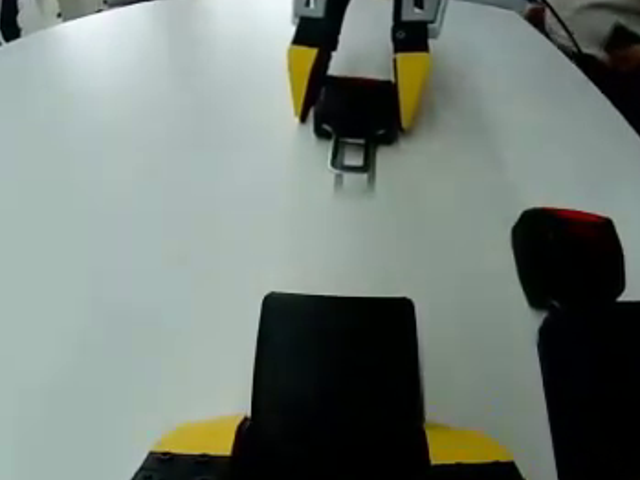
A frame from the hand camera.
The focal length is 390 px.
Question: camera distance: pixel <191, 458> less than pixel <193, 11>? Reply YES or NO.
Answer: YES.

Question: Say the depth of pixel <266, 424>. [mm]
Answer: About 96 mm.

Question: Quick one: depth of pixel <329, 354> (mm)?
Answer: About 107 mm.

Question: Which is further off, pixel <466, 182> or pixel <145, 266>?
Answer: Pixel <466, 182>.

Question: Find the distance between pixel <94, 72> and the camera. [mm]
Answer: About 331 mm.

